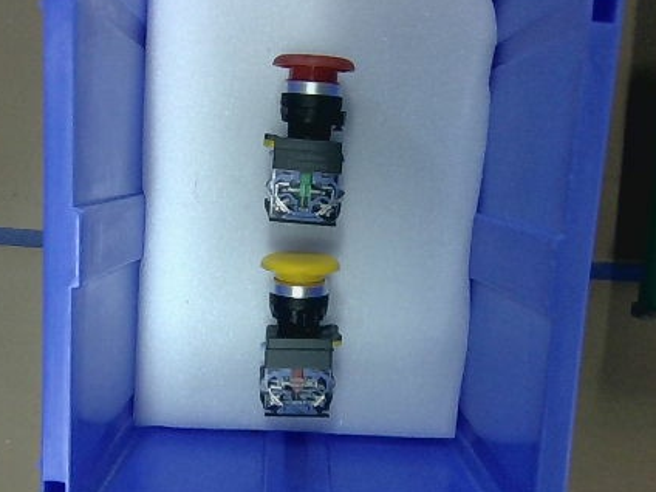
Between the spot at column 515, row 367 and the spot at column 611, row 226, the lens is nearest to the spot at column 515, row 367.
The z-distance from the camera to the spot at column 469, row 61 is 367 millimeters.
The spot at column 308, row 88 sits 332 millimeters from the camera.
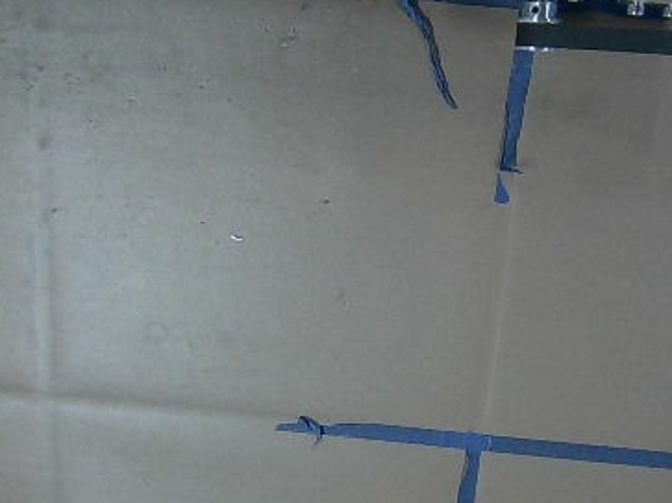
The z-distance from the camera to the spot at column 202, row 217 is 473 millimeters.
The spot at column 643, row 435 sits 469 millimeters from the camera.
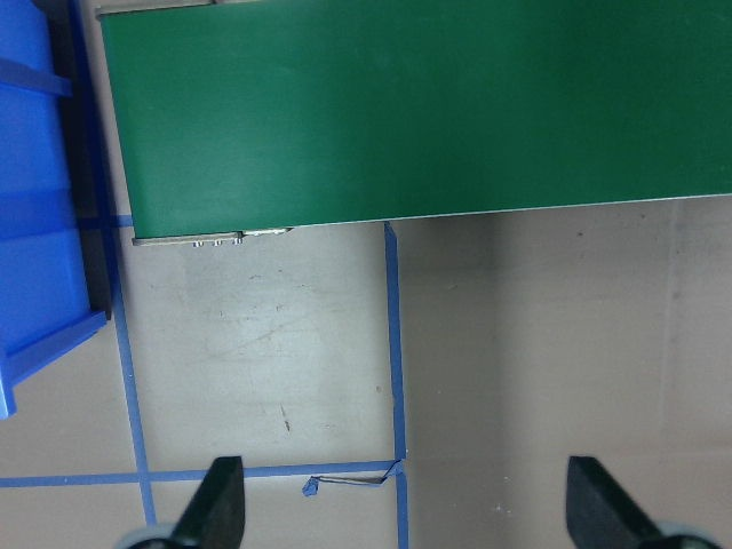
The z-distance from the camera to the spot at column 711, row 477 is 495 millimeters.
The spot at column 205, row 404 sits 480 millimeters from the camera.
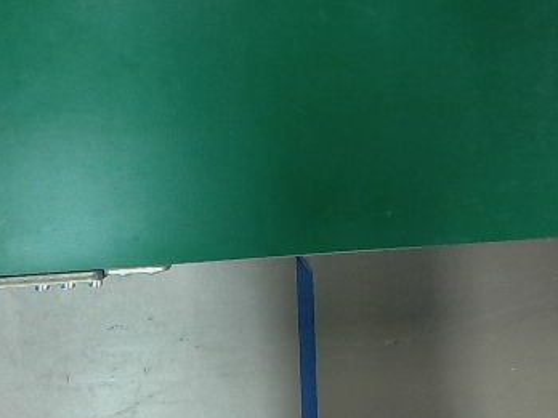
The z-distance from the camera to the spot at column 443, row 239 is 386 millimeters.
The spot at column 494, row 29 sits 380 millimeters from the camera.
